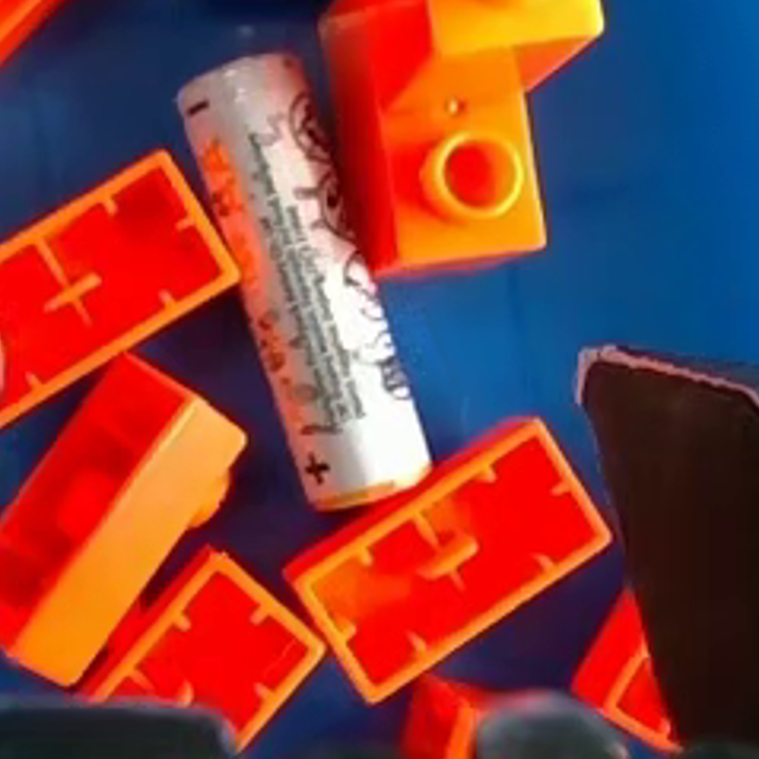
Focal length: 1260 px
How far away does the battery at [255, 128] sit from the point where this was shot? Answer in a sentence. From where the picture was taken, the battery at [255, 128] is about 0.140 metres away.
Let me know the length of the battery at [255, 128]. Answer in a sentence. A ruler laid along the battery at [255, 128] would read about 0.051 metres.
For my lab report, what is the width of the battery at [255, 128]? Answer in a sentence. The span of the battery at [255, 128] from edge to edge is 0.014 metres.
